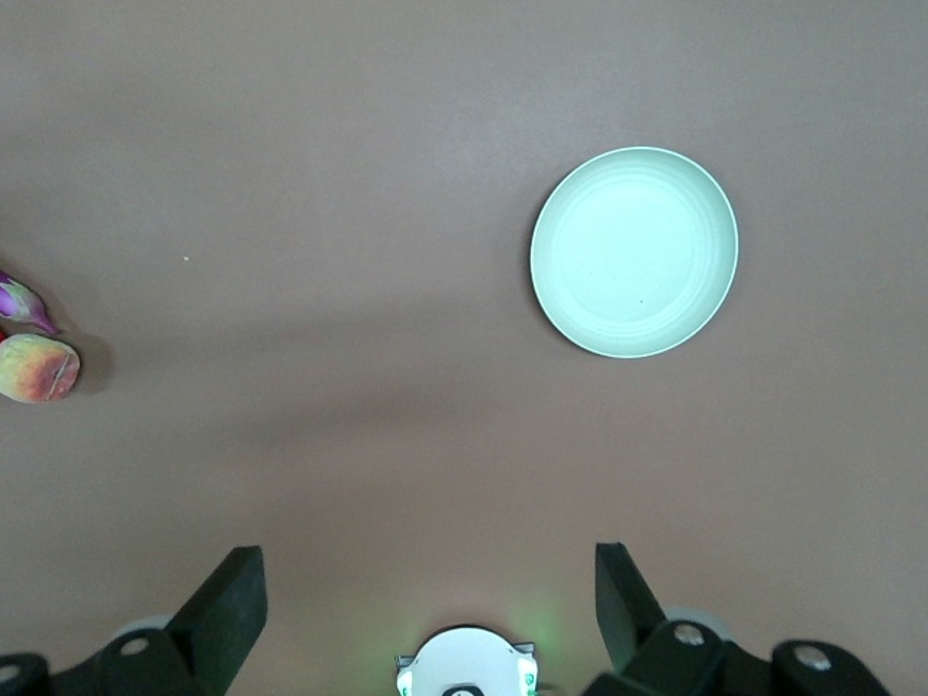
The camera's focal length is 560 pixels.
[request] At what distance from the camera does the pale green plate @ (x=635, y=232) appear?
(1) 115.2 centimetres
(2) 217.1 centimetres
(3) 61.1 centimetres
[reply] 3
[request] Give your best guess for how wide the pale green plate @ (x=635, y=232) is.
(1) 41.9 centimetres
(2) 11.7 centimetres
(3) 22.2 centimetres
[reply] 3
